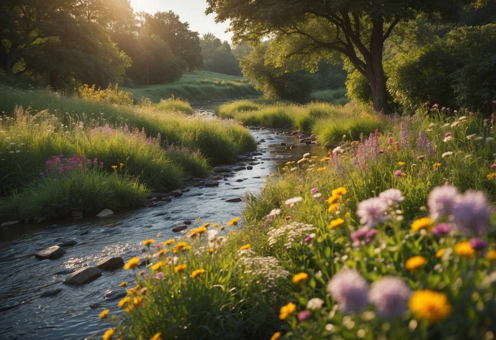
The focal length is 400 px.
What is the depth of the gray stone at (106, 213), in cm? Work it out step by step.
Edge pixels: (95, 215), (112, 211)
Real size ≈ 35.0 cm
Size in pixels = sqrt((112 - 95)^2 + (215 - 211)^2) = 17 px
Depth = focal length * real size / size in pixels = 400 * 35.0 / 17 = 823.5 cm
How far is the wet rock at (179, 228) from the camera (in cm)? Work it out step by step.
Edge pixels: (172, 230), (187, 226)
Real size ≈ 26.1 cm
Size in pixels = sqrt((187 - 172)^2 + (230 - 226)^2) = 16 px
Depth = focal length * real size / size in pixels = 400 * 26.1 / 16 = 652.5 cm
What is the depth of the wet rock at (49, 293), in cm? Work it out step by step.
Edge pixels: (40, 295), (62, 289)
Real size ≈ 27.0 cm
Size in pixels = sqrt((62 - 40)^2 + (295 - 289)^2) = 23 px
Depth = focal length * real size / size in pixels = 400 * 27.0 / 23 = 469.6 cm
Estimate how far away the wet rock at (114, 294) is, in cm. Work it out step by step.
Edge pixels: (103, 296), (126, 292)
Real size ≈ 26.9 cm
Size in pixels = sqrt((126 - 103)^2 + (296 - 292)^2) = 23 px
Depth = focal length * real size / size in pixels = 400 * 26.9 / 23 = 467.8 cm
